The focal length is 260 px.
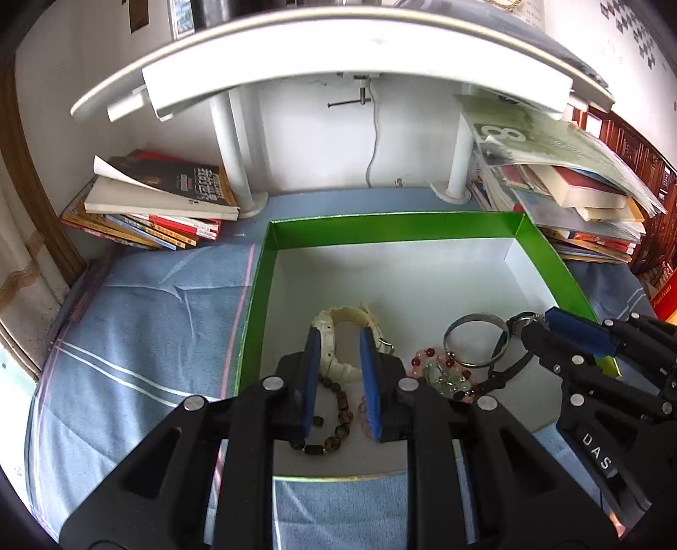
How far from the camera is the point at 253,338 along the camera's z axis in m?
0.163

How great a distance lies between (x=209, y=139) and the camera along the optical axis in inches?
14.00

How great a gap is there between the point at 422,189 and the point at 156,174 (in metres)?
0.425

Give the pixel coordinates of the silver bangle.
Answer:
(476,341)

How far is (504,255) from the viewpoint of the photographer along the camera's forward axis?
0.272 metres

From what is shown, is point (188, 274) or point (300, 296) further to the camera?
point (188, 274)

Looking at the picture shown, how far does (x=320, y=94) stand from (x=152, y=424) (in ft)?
1.511

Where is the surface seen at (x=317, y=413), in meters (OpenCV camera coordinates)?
(-0.015, 0.110, 0.176)

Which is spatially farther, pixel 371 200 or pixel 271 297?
pixel 371 200

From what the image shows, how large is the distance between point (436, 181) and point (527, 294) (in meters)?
0.291

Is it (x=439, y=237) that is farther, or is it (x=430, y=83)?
(x=430, y=83)

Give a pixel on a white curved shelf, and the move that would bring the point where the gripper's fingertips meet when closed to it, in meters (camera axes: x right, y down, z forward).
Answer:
(339,55), offset (0.001, -0.130, -0.043)

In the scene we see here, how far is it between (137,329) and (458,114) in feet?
1.835

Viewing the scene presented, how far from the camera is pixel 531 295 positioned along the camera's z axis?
0.747ft

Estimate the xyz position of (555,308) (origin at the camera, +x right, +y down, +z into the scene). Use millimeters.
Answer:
(149, 27, 131)

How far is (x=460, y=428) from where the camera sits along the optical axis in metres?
0.062

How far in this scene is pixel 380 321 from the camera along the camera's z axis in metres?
0.236

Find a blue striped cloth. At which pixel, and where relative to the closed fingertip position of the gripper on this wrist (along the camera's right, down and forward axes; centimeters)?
(148, 339), offset (-20.8, 4.3, 9.3)

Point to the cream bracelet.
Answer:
[345,315]

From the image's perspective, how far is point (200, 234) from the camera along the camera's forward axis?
0.318 m

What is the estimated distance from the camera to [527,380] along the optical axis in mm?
173
